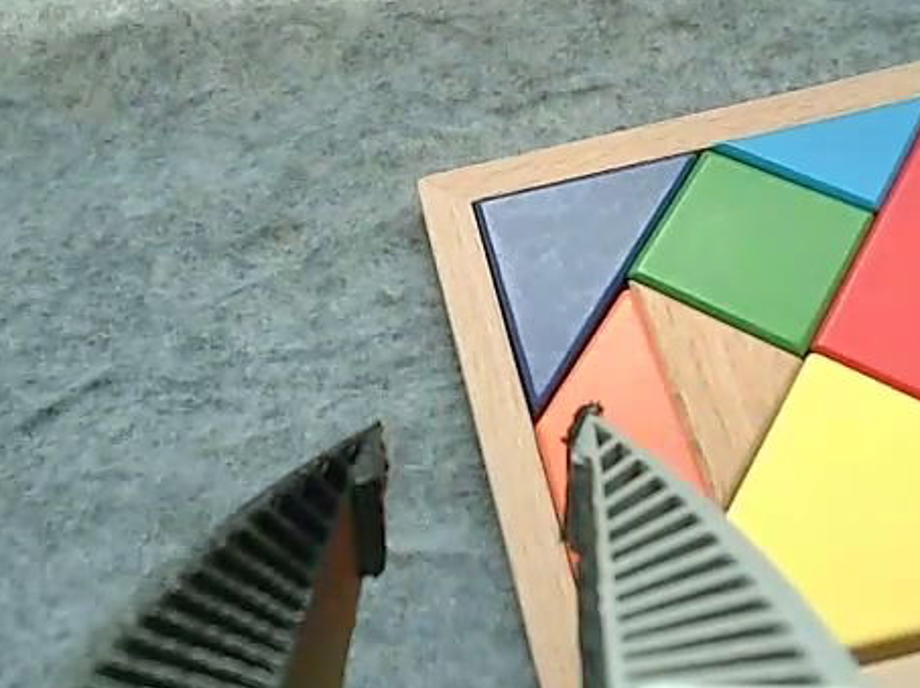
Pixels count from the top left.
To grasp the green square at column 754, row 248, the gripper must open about 0.034 meters.
